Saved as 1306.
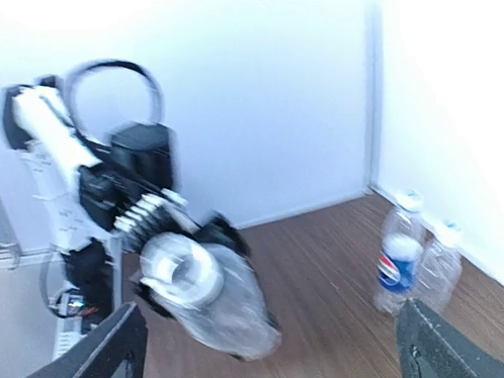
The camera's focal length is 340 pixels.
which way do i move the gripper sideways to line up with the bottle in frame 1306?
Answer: right
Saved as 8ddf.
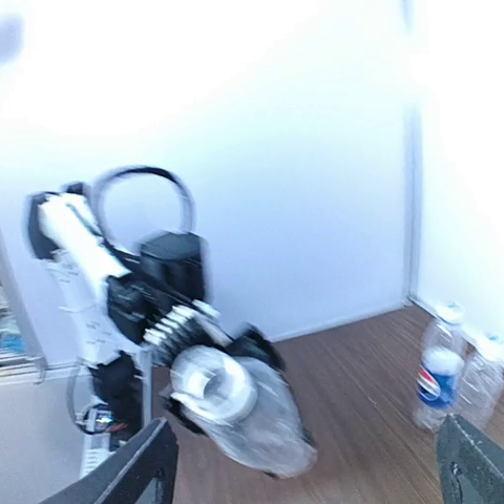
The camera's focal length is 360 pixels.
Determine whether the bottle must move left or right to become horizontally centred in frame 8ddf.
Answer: left
